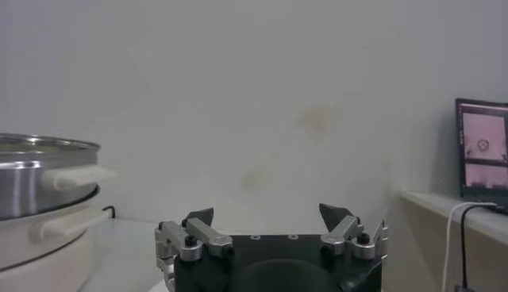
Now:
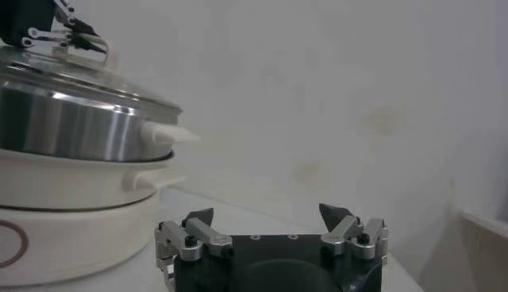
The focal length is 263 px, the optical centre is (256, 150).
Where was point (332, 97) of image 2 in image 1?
[264, 104]
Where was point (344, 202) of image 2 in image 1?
[294, 202]
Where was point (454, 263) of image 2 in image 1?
[402, 240]
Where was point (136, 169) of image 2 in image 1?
[47, 219]
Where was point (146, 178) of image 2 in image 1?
[54, 227]
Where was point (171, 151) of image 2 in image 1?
[95, 189]
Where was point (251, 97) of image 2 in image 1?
[187, 117]
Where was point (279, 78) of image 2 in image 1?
[210, 95]
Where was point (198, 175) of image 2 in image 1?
[148, 201]
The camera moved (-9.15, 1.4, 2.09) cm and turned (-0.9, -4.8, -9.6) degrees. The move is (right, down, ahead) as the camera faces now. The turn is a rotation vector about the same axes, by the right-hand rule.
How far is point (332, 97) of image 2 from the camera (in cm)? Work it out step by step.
In image 1: (264, 104)
Lens distortion: small
Without the rotation = (264, 104) rotated by (0.9, 4.8, 9.6) degrees = (294, 103)
Parallax in x = 294 - 332 = -38 px
Pixels from centre = 294 - 256 = 38 px
Depth = (focal length * move right - pixels from centre * move ahead) / parallax = (263 * (-9.15) - 38 * 2.09) / (-38) = (-2406.45 - 79.42) / (-38) = -2485.87 / (-38) = 65.4 cm
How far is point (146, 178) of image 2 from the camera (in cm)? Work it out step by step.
In image 1: (54, 227)
Lens distortion: small
Without the rotation = (54, 227) rotated by (0.9, 4.8, 9.6) degrees = (79, 187)
Parallax in x = 79 - 146 = -67 px
Pixels from centre = 79 - 256 = -177 px
Depth = (focal length * move right - pixels from centre * move ahead) / parallax = (263 * (-9.15) - (-177) * 2.09) / (-67) = (-2406.45 - (-369.93)) / (-67) = -2036.52 / (-67) = 30.4 cm
